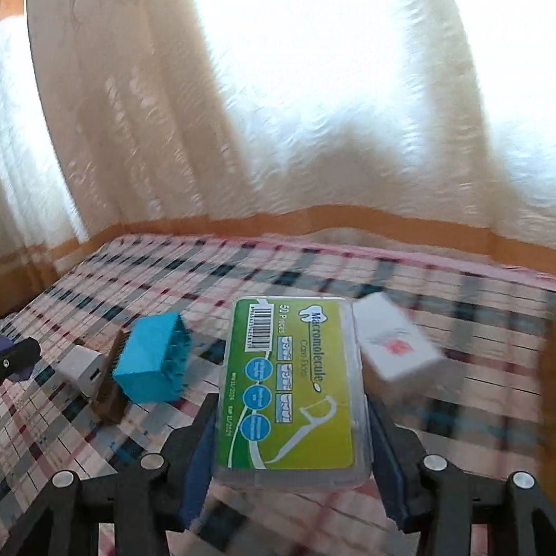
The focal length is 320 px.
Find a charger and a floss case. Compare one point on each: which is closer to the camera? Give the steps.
Charger: pixel (82, 377), depth ≈ 21.1 cm
Floss case: pixel (295, 392), depth ≈ 10.5 cm
Depths: 10.5 < 21.1
Closer to the camera: floss case
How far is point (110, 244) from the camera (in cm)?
52.2
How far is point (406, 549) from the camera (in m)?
0.11
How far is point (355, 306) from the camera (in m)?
0.22
